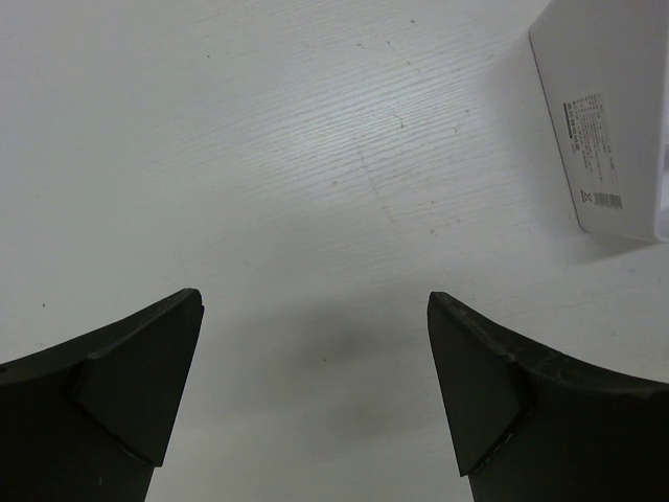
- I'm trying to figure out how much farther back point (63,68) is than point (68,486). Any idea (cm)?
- 21.0 cm
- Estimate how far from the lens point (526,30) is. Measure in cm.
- 26.1 cm
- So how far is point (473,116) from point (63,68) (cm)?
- 28.8 cm
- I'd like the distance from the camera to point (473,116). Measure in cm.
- 26.9 cm
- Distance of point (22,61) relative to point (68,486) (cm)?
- 32.8 cm
